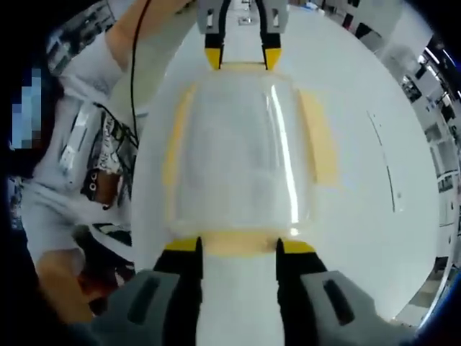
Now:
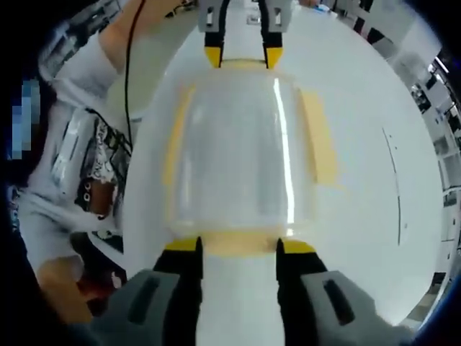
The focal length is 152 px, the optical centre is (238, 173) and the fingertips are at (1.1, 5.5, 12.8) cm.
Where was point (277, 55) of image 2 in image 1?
[276, 56]
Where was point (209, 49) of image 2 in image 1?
[209, 50]
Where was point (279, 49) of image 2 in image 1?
[277, 50]
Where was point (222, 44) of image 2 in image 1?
[222, 46]
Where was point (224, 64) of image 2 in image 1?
[224, 66]
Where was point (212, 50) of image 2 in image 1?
[211, 52]
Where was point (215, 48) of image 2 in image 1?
[215, 50]
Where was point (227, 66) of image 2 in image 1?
[227, 68]
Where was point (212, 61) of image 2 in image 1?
[212, 63]
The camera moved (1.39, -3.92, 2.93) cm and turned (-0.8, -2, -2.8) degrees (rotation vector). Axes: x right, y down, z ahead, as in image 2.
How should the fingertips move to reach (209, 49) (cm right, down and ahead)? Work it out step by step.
Same point in image 1: (209, 50)
Lens distortion: too large to triangulate
Depth by eye ~ 13.9 cm
Right of the camera ~ -3.6 cm
Down from the camera ~ -15.3 cm
From the fingertips = (right, down, depth) - fingertips = (-3.6, -15.3, 13.9) - (1.1, 5.5, 12.8) = (-4.7, -20.8, 1.1) cm
Between the fingers? no
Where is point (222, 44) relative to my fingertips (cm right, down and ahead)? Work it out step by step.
Same point in image 1: (222, 46)
Lens distortion: too large to triangulate
Depth by eye ~ 13.5 cm
Right of the camera ~ -1.9 cm
Down from the camera ~ -15.7 cm
From the fingertips = (right, down, depth) - fingertips = (-1.9, -15.7, 13.5) - (1.1, 5.5, 12.8) = (-3.0, -21.2, 0.7) cm
Between the fingers? no
